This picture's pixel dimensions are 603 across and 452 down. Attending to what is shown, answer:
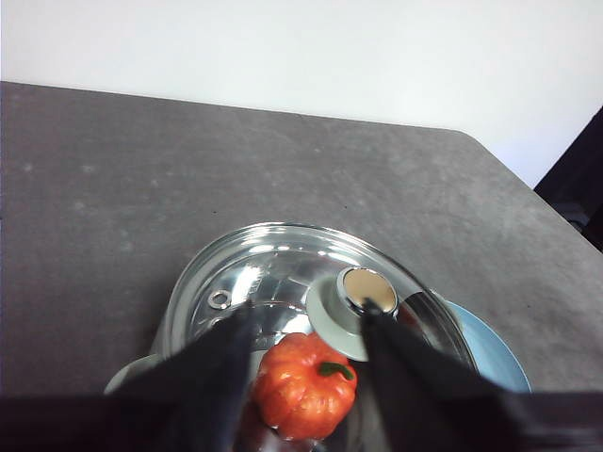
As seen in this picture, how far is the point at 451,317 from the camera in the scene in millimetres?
382

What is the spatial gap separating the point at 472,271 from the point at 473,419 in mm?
676

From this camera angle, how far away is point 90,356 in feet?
1.254

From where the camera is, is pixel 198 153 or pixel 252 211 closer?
pixel 252 211

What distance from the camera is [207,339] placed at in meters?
0.102

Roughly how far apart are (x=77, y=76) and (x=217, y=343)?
701 mm

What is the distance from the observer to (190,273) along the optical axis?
31.4cm

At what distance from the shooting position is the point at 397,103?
3.217 ft

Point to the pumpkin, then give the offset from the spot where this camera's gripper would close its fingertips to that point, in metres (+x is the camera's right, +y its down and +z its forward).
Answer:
(304,384), offset (-0.003, 0.087, 0.177)

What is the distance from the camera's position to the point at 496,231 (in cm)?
81.8

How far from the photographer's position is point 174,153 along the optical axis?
644 mm

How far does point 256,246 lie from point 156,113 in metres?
0.444

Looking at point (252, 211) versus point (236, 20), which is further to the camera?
point (236, 20)

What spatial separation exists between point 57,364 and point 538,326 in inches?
24.78

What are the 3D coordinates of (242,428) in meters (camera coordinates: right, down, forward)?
(-0.050, 0.154, 0.326)

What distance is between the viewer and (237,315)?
11.6cm

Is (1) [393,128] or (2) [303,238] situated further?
(1) [393,128]

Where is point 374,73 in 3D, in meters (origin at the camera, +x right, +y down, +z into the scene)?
(0.137, -0.318, 0.893)

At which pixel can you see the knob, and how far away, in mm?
(354, 299), 271 mm
